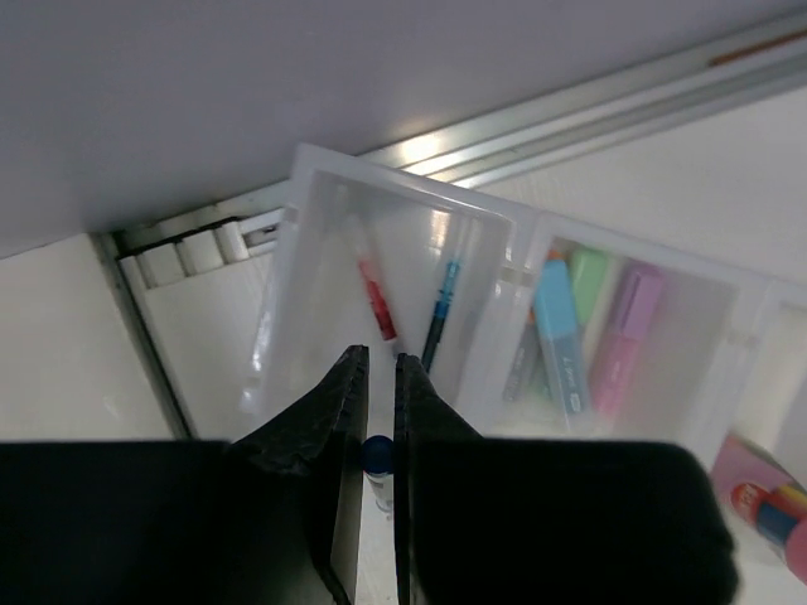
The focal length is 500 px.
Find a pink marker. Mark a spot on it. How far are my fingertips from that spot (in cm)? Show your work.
Where the fingertips would meet: pixel (383, 362), depth: about 14.9 cm
Pink marker: pixel (643, 282), depth: about 30.4 cm
Ahead = object depth - fingertip depth = 30.4 - 14.9 = 15.5 cm
Right of the fingertips: about 15.4 cm
Down from the fingertips: about -3.2 cm
Total distance = sqrt(ahead^2 + right^2 + down^2) = sqrt(15.5^2 + 15.4^2 + (-3.2)^2) = 22.1 cm
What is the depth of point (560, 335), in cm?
29.3
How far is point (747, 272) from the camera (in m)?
0.24
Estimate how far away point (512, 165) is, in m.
0.32
